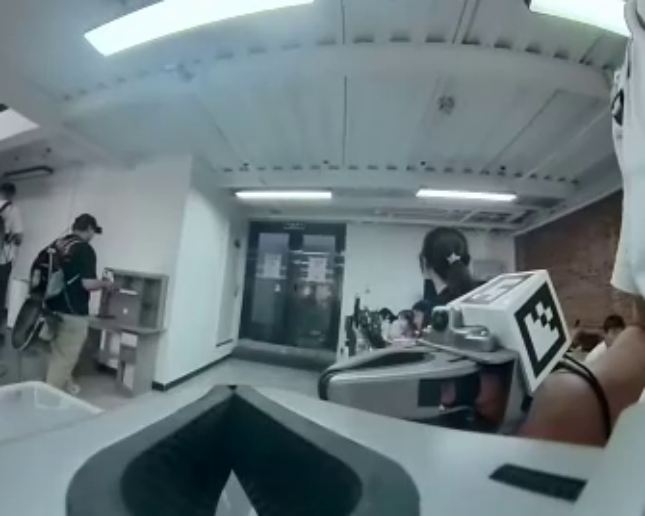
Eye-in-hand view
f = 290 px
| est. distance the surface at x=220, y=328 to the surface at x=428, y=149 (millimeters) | 3728 |
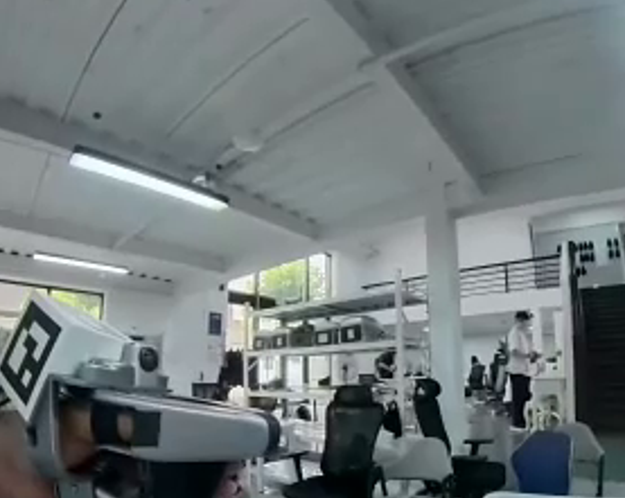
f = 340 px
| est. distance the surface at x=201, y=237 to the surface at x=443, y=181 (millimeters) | 3038 |
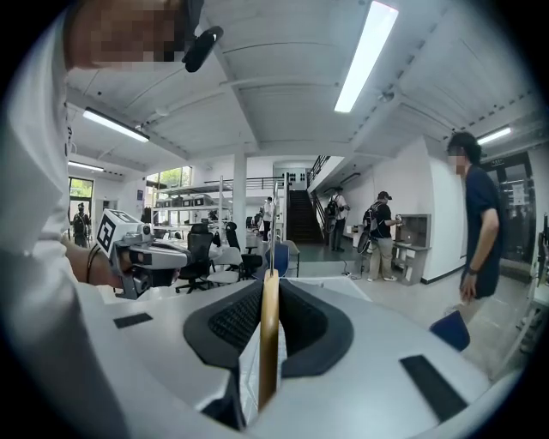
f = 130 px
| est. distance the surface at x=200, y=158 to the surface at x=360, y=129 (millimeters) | 3528 |
